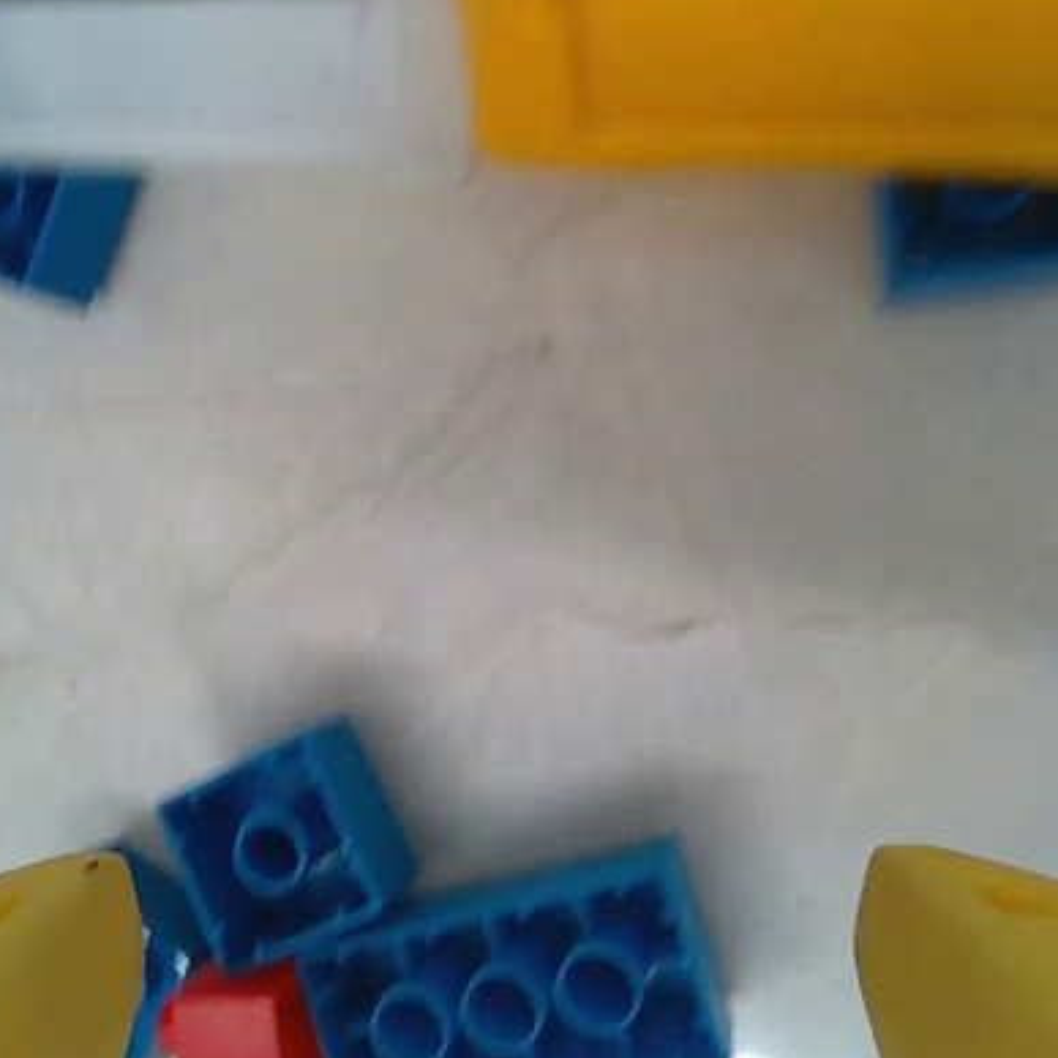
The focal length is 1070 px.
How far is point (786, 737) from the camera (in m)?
0.18
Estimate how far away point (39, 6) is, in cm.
16.8
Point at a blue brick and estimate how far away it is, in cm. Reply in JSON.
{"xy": [541, 988], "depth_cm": 16.6}
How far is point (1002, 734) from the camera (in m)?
0.17
